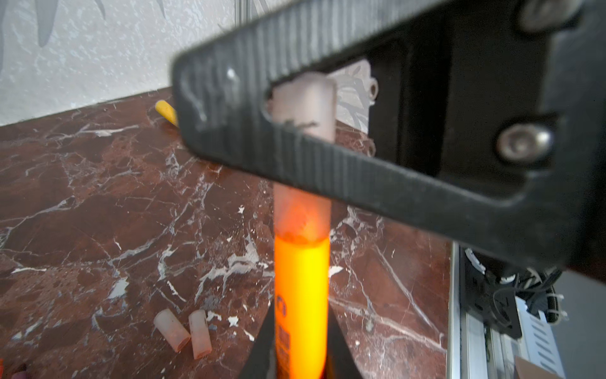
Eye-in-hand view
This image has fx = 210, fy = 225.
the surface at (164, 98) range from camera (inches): 19.6
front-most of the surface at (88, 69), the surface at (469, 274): surface at (469, 274)
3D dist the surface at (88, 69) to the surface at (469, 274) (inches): 30.4
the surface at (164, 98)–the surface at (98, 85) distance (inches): 4.8
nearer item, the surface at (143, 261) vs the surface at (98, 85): surface at (143, 261)
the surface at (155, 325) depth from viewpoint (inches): 8.2
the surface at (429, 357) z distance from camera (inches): 9.4
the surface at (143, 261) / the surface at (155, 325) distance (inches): 2.8
